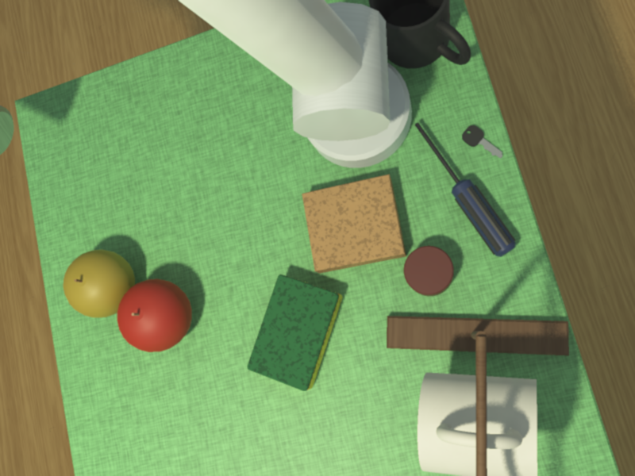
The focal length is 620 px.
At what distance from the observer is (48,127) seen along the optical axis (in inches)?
27.87

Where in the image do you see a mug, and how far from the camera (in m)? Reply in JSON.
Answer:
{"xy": [459, 412], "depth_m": 0.459}

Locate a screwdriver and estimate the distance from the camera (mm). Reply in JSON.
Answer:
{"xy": [477, 209], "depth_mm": 568}

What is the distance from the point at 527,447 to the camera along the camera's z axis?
0.439 metres

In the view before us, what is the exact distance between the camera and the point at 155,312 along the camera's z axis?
22.76 inches

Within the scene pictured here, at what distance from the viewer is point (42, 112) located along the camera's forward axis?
713mm

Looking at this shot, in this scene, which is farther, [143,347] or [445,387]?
[143,347]

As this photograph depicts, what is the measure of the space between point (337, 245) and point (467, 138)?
162mm

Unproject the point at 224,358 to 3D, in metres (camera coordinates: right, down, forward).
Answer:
(-0.093, 0.121, 0.623)

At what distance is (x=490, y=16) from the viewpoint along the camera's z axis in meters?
1.342

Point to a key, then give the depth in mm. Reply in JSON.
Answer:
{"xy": [479, 140], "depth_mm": 596}

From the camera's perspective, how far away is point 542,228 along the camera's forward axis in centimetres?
125.5

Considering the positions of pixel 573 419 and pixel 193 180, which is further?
pixel 193 180

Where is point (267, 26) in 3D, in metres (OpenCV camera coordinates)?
(-0.031, -0.130, 0.383)

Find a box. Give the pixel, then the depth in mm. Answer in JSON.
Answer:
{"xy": [353, 224], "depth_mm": 589}

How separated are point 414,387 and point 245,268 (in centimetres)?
20.3

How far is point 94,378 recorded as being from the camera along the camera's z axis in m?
0.650

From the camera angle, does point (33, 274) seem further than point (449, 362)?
Yes

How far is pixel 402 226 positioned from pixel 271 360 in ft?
0.587

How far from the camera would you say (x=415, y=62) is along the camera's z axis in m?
0.609

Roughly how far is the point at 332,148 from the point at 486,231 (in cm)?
16.3
